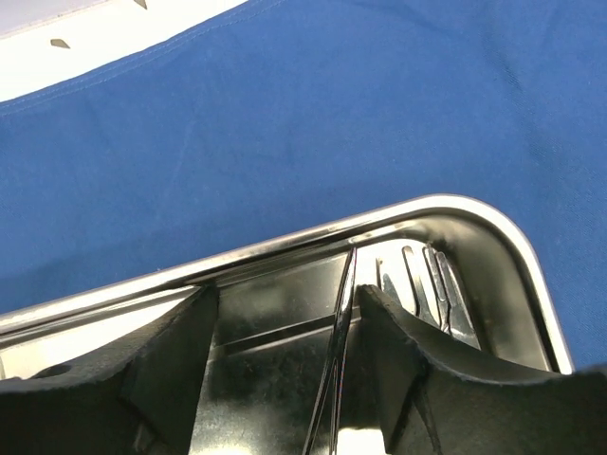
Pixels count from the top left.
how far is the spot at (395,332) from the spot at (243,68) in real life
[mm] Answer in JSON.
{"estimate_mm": 130}
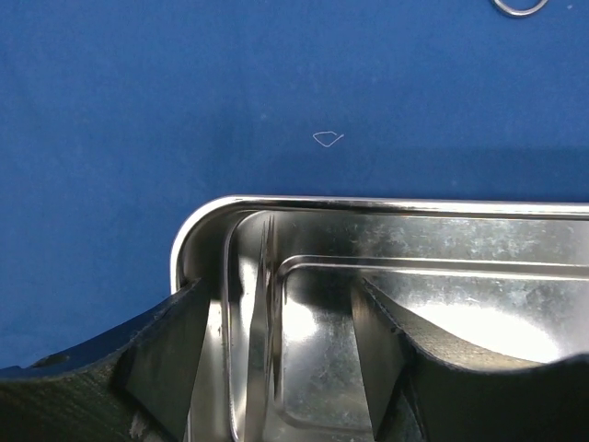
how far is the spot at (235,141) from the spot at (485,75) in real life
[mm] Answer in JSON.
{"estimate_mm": 115}
